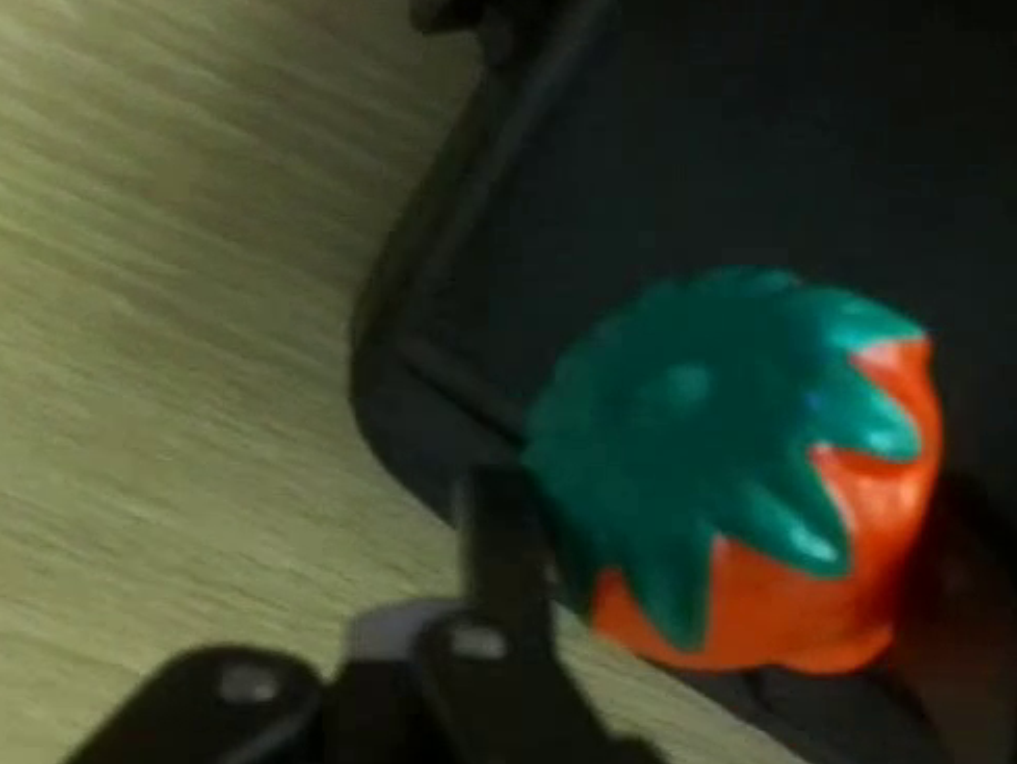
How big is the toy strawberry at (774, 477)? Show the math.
Real size ~ 4.3 cm
Endpoints: (527, 428), (928, 508)
Size in pixels = sqrt((928 - 527)**2 + (508 - 428)**2) = 409 px
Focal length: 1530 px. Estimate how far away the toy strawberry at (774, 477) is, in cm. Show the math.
Distance = focal length * real size / size in pixels = 1530 * 4.3 / 409 = 16.1 cm
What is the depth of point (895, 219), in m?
0.284
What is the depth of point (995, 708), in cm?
14.3
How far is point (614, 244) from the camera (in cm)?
28.5
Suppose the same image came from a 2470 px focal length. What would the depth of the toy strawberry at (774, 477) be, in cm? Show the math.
Distance = focal length * real size / size in pixels = 2470 * 4.3 / 409 = 26.0 cm
